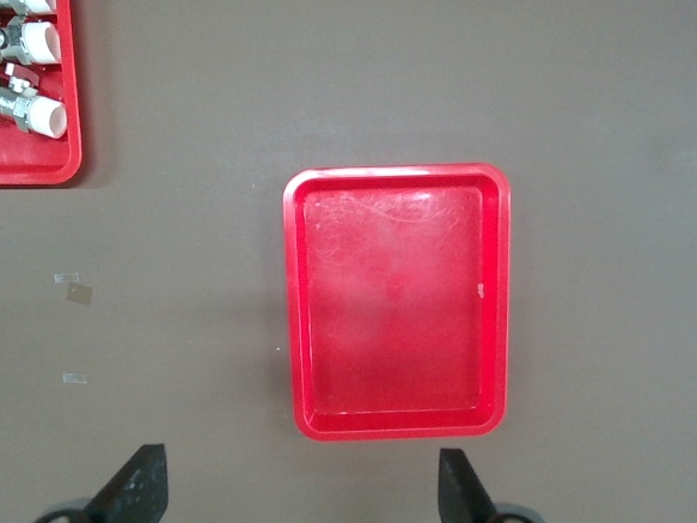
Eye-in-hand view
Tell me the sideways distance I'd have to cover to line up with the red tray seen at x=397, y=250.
Right: 8.9 cm
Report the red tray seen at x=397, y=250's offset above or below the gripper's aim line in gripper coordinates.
Up: 5.9 cm
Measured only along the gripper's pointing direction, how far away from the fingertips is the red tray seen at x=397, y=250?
42.2 cm
